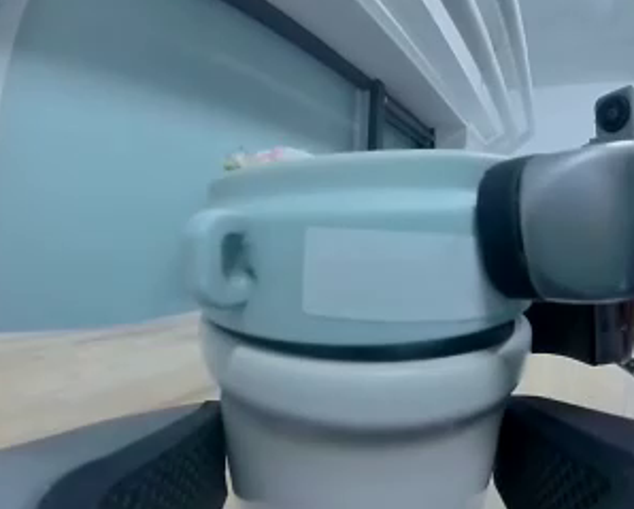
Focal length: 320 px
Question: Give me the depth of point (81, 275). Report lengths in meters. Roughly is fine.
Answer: 0.76 meters or so.

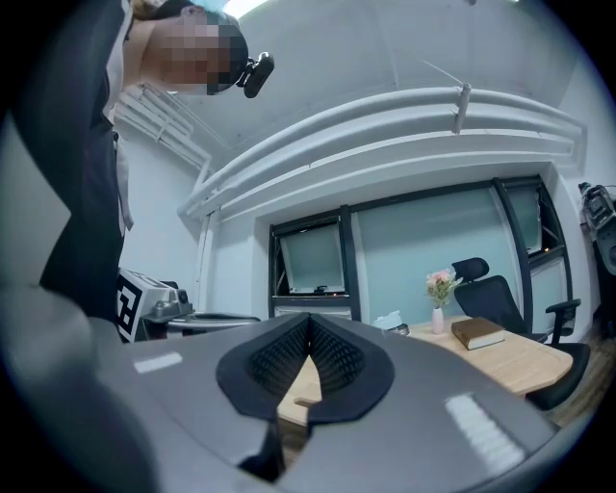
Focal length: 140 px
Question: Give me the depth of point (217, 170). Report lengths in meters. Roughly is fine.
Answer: 1.97 meters or so.

